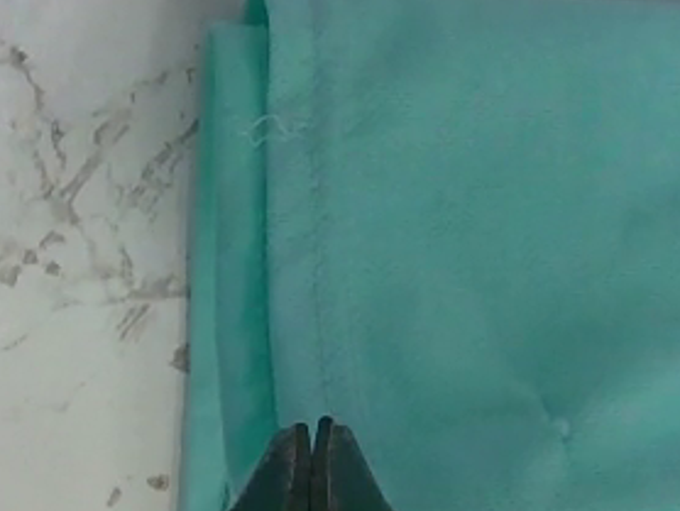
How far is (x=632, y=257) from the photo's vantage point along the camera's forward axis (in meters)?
0.219

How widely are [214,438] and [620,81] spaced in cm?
12.2

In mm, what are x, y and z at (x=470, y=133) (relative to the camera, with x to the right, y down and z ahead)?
(27, -25, 203)

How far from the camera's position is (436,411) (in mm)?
214

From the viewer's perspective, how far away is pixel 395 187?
20.1 cm

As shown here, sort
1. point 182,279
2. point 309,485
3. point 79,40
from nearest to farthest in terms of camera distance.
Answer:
point 309,485 → point 79,40 → point 182,279

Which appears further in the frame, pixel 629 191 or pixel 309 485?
pixel 629 191

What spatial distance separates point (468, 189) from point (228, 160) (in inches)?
2.01

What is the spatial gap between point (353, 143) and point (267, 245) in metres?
0.027

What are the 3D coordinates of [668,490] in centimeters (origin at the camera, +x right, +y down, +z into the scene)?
(8.1, 5.8, 23.5)

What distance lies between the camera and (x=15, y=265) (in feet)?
0.668

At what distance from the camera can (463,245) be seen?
0.685ft

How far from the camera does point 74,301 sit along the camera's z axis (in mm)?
210

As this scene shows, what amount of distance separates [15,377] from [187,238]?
5.0 cm

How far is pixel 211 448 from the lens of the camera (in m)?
0.226

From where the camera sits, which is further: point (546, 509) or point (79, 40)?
point (546, 509)

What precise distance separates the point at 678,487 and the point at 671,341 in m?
0.039

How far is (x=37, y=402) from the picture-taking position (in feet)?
0.709

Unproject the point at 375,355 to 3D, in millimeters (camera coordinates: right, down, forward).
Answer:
(8, 22, 208)

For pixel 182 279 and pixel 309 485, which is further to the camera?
pixel 182 279

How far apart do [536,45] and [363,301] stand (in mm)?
64

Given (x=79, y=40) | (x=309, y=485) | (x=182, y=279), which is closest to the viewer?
(x=309, y=485)

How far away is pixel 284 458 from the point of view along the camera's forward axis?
0.124 metres
